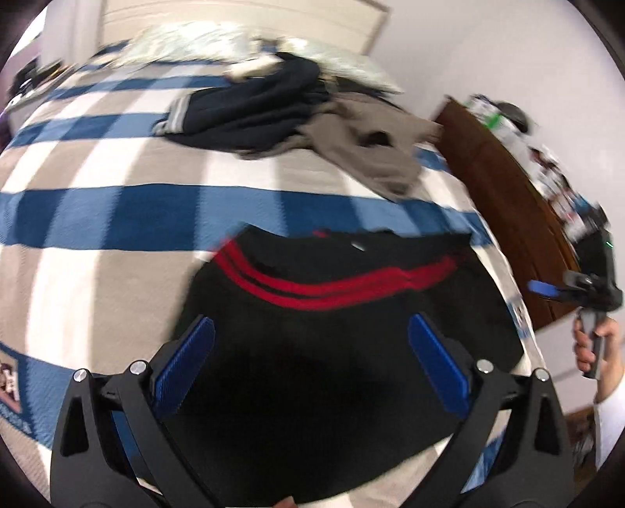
the brown wooden cabinet at [508, 196] or the spot at [259, 197] in front:
spot at [259, 197]
nearer of the grey-beige garment at [374, 155] and the spot at [475, 125]:
grey-beige garment at [374, 155]
the spot at [333, 62] camera range (cm):
86.8
the spot at [169, 372] depth value (cm):
6.9
the spot at [352, 193] distance from lens (cm):
48.8
